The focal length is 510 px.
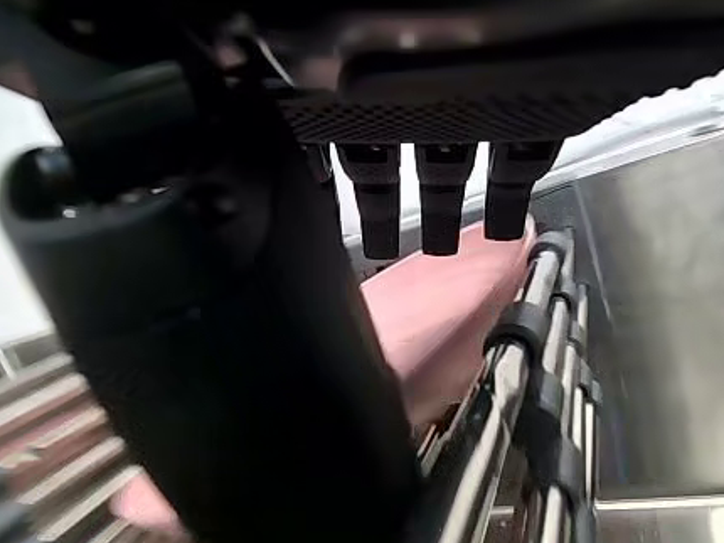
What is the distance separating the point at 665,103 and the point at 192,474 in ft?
1.277

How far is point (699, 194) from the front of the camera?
8.63 inches

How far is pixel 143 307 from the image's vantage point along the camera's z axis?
4.9cm

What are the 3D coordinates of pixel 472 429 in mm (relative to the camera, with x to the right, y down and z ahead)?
(16, 23, 71)

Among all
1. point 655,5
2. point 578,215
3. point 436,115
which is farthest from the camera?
point 578,215

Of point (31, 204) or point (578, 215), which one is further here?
point (578, 215)

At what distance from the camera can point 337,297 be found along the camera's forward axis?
59mm

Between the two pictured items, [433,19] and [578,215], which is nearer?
[433,19]

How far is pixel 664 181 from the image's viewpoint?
0.229m

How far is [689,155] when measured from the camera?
0.723 ft

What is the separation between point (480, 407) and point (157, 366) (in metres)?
0.047

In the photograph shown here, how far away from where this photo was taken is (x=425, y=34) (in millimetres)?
53

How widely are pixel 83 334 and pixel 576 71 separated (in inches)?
2.33

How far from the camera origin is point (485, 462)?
64 millimetres

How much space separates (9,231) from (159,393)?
2.1 cm

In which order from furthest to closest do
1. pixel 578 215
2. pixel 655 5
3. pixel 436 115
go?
pixel 578 215 → pixel 436 115 → pixel 655 5

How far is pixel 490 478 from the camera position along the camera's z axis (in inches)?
2.49

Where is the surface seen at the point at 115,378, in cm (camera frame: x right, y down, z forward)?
(-2.4, 1.1, 5.3)

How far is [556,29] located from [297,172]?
0.031m

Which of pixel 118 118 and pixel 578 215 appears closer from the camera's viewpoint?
pixel 118 118

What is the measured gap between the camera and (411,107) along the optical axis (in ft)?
0.222

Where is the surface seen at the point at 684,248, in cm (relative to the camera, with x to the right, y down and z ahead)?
(15.4, -1.1, 22.7)
